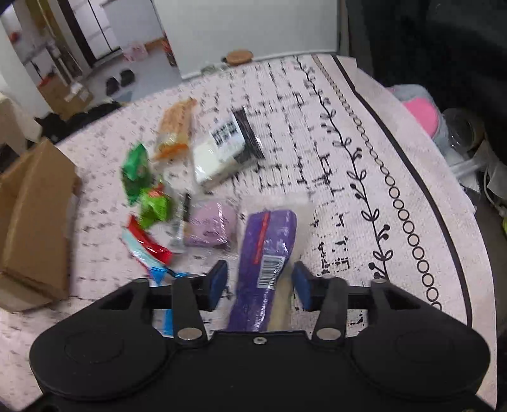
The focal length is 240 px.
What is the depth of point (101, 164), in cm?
28.7
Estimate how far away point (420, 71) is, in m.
0.188
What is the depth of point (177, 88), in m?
0.331
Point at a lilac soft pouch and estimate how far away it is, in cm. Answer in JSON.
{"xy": [210, 228], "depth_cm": 18.1}
